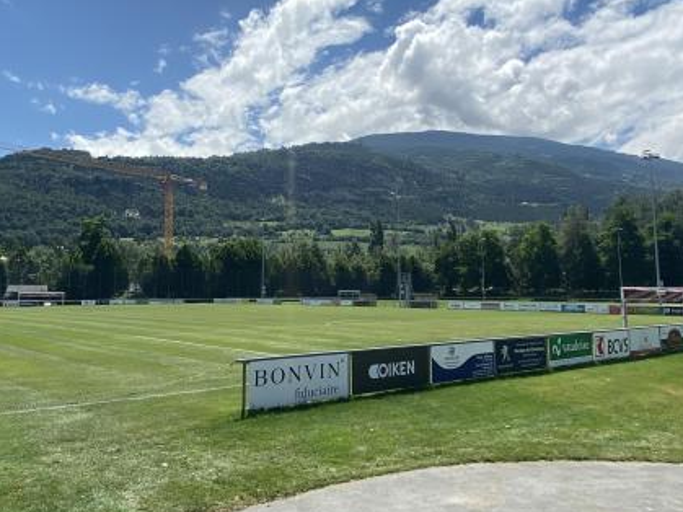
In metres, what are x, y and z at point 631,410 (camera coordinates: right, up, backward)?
(8.03, -4.26, -19.32)

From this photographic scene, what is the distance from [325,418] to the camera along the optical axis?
16.8 meters

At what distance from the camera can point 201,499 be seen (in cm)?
1083

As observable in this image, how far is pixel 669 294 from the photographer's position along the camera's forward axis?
37.0 metres

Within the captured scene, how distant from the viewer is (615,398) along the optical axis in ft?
68.6

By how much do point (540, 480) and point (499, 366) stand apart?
37.3 feet

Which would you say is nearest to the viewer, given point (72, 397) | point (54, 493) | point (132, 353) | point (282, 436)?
point (54, 493)

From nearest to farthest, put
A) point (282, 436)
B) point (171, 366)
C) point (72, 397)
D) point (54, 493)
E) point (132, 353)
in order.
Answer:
point (54, 493) → point (282, 436) → point (72, 397) → point (171, 366) → point (132, 353)

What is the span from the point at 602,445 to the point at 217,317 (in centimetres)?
5339

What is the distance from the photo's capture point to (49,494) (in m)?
10.8

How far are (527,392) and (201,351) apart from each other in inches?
656

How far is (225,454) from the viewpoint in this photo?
44.3 feet

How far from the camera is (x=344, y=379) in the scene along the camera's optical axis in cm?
1902

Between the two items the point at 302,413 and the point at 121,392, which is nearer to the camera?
the point at 302,413

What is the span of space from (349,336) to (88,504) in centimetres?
3127

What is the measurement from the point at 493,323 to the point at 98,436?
4383cm

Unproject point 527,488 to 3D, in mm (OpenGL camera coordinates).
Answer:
(3201, -4017, -12020)

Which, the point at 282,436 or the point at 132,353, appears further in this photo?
the point at 132,353

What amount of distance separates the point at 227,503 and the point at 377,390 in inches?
374

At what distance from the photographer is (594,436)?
1611 cm

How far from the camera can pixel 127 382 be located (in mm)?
22880

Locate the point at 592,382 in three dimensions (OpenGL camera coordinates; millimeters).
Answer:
(8513, -4285, -23564)

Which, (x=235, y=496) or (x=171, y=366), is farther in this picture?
(x=171, y=366)
